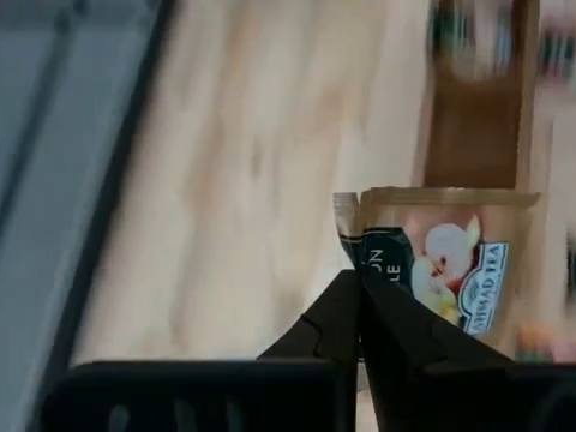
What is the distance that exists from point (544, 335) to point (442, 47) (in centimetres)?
22.7

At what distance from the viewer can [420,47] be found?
1.168ft

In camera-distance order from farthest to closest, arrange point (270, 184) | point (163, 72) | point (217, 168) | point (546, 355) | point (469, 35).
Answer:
point (163, 72) > point (217, 168) > point (270, 184) > point (469, 35) > point (546, 355)

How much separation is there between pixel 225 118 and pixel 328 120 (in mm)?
112

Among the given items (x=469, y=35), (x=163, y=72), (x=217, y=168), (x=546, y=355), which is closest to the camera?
(x=546, y=355)

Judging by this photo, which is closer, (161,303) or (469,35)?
(469,35)

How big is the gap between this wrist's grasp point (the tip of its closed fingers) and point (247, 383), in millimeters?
77

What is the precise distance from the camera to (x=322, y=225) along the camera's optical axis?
34.6 cm

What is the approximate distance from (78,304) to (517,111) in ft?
1.43

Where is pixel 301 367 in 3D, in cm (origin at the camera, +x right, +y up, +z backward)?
(0.1, -1.4, -3.5)

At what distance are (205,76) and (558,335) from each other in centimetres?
41.1

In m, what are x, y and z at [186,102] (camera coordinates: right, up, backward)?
(-0.109, 0.123, -0.436)

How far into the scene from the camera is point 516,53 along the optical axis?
0.919 feet

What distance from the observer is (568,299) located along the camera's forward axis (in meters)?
0.26

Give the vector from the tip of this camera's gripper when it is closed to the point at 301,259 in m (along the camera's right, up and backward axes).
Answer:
(-0.008, -0.019, -0.237)

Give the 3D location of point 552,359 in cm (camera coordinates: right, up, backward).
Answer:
(18.9, -10.3, -25.8)

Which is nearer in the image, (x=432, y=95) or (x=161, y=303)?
(x=432, y=95)

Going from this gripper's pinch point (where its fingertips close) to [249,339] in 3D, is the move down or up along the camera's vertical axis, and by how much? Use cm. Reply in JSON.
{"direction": "down", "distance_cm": 8.8}

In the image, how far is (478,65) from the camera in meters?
0.28

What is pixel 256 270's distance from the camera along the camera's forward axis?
1.174ft

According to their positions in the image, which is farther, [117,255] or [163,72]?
[163,72]

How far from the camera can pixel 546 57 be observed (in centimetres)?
30.7

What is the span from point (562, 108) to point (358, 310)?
0.32 m

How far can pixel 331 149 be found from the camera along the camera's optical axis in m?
0.36

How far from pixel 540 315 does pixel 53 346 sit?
43.2 centimetres

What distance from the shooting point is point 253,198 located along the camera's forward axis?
0.38 meters

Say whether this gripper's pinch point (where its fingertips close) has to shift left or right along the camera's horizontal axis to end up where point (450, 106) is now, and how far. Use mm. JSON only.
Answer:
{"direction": "right", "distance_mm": 111}
